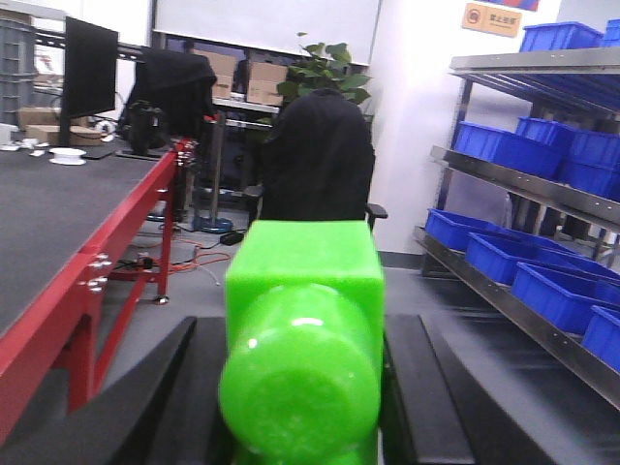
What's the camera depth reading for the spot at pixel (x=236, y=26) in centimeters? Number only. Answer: 349
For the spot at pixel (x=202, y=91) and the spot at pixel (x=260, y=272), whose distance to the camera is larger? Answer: spot at pixel (x=202, y=91)
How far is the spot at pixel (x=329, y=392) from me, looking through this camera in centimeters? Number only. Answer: 8
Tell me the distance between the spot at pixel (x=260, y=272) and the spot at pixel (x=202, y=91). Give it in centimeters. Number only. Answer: 245
